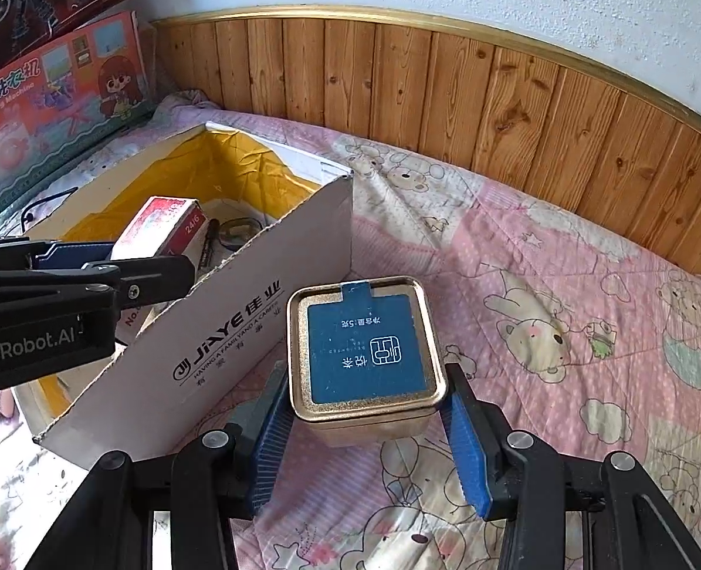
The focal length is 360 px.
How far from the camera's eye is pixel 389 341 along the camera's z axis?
0.111 m

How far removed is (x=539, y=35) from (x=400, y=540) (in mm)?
560

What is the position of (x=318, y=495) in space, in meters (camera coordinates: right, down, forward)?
(-0.025, 0.151, 0.228)

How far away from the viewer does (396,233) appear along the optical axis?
1.379 ft

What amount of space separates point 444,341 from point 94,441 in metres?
0.290

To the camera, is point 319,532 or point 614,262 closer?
point 319,532

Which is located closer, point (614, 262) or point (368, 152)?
point (614, 262)

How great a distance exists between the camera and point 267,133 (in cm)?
58.1

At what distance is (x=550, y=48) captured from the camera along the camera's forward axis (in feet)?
1.109

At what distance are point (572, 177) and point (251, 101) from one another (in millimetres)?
608

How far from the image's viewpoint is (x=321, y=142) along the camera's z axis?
562 mm

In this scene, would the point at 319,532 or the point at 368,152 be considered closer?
the point at 319,532

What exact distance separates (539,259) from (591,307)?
0.292ft

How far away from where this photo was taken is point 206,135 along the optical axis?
0.379 m

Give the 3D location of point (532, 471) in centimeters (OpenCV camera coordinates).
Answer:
(3.9, 4.1, 6.4)

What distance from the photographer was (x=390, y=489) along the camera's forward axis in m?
0.229

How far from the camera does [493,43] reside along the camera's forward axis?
372mm

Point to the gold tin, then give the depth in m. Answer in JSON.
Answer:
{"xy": [367, 358], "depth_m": 0.109}
